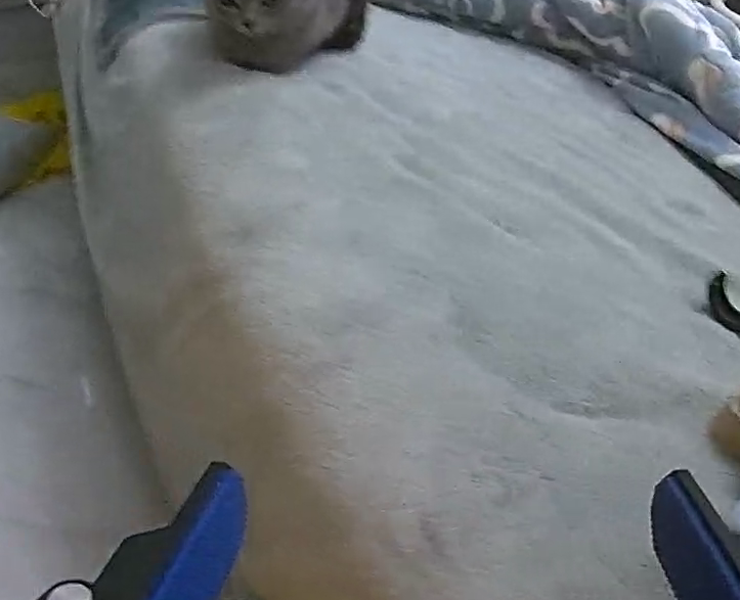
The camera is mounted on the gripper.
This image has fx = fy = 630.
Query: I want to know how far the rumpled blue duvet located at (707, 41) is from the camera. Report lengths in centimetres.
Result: 67 centimetres
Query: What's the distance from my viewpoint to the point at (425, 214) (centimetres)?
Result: 42 centimetres
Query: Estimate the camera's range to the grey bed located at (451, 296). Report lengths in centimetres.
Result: 35 centimetres
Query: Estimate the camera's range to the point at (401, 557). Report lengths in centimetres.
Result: 24 centimetres
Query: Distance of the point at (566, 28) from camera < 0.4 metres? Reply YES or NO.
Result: NO
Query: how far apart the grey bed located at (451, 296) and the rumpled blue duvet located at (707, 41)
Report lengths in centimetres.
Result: 60 centimetres
